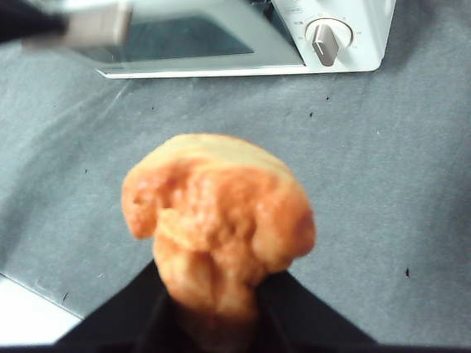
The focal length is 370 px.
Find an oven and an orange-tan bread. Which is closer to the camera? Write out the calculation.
Oven: at (354, 5), depth ≈ 26.6 cm
Orange-tan bread: at (218, 221), depth ≈ 7.7 cm
Compare the depths: 7.7 < 26.6
Closer to the camera: orange-tan bread
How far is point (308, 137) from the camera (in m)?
0.361
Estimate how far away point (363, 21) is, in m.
0.278
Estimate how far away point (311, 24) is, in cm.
29.4
